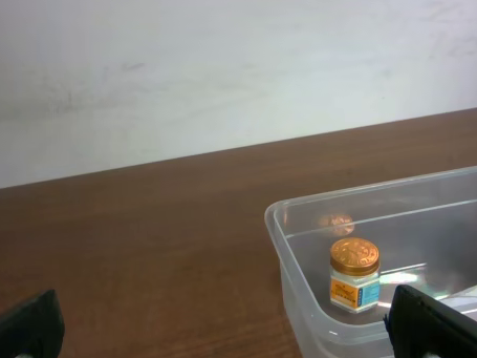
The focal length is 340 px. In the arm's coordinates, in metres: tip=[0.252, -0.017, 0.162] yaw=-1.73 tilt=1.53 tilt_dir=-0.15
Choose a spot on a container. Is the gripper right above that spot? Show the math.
Container: at (452, 223)
Spot straight below the gripper: below the picture
Error right in the picture ≈ 0.197 m
Error up in the picture ≈ 0.194 m
Picture right, in the arm's axes = (cos(yaw), sin(yaw)) = (cos(-1.73), sin(-1.73)) = (-0.159, -0.987)
Picture up, in the arm's axes = (-sin(yaw), cos(yaw)) = (0.987, -0.159)
Move = error right × picture right + error up × picture up = 0.197 × (-0.159, -0.987) + 0.194 × (0.987, -0.159) = (0.160, -0.225) m
Target = tip + move = (0.252, -0.017) + (0.160, -0.225) = (0.412, -0.242) m
Length of the move = √(0.160² + (-0.225)²) = 0.276 m
Lined up (within 0.02 m)? 0.276 ≥ 0.02, so no
